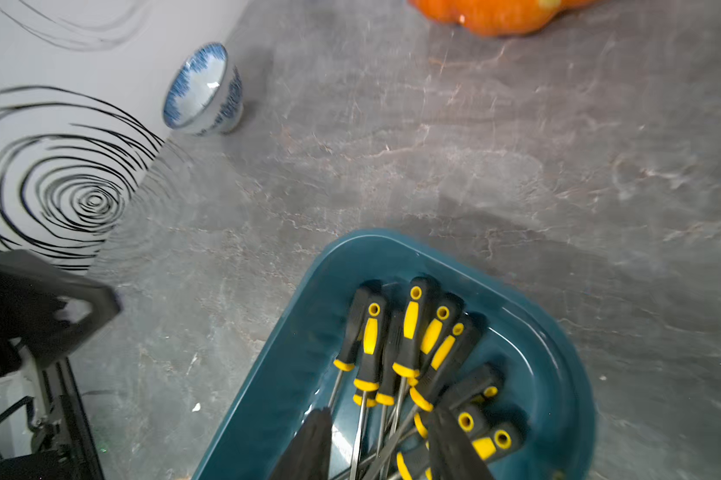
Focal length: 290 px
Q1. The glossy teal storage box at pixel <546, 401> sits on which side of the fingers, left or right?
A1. right

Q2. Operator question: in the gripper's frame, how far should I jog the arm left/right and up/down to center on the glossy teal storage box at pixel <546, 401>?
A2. 0.094 m right, then 0.053 m down

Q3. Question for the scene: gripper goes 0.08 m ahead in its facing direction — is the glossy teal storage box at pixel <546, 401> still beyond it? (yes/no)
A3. no

